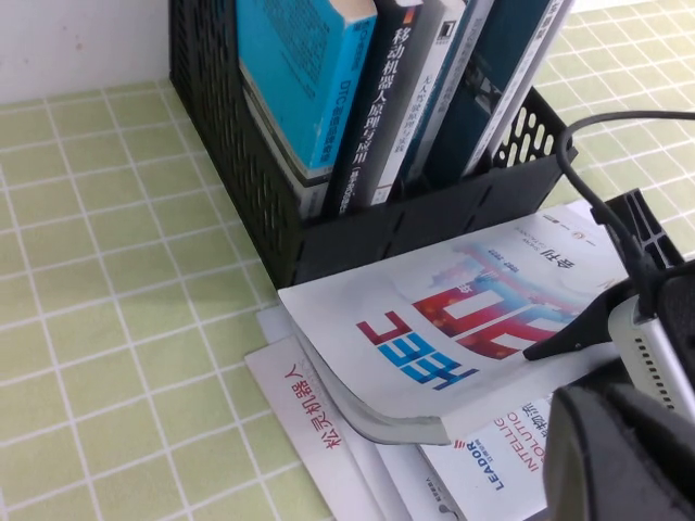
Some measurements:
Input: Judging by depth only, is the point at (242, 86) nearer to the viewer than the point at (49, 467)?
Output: no
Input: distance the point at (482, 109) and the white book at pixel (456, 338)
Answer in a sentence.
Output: The Euclidean distance from the point at (482, 109) to the white book at pixel (456, 338) measures 6.3 in.
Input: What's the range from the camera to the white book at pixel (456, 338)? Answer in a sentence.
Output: Along the camera's viewing axis, the white book at pixel (456, 338) is 18.5 in out.
